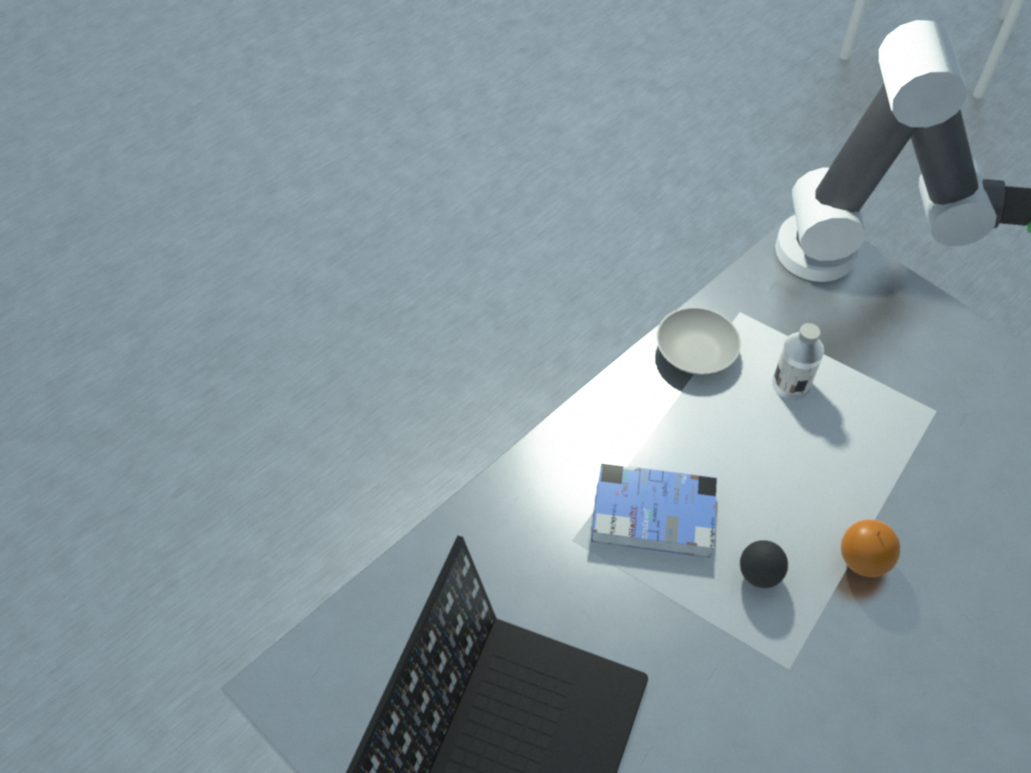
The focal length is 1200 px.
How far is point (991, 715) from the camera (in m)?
1.595
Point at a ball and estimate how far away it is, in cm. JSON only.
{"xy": [764, 563], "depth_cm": 164.9}
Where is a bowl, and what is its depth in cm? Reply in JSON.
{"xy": [698, 340], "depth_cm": 195.0}
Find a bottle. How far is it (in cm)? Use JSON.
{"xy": [798, 363], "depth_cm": 181.7}
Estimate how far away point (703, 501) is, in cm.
174.4
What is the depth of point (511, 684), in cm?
159.2
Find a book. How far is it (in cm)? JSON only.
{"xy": [655, 510], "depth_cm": 173.3}
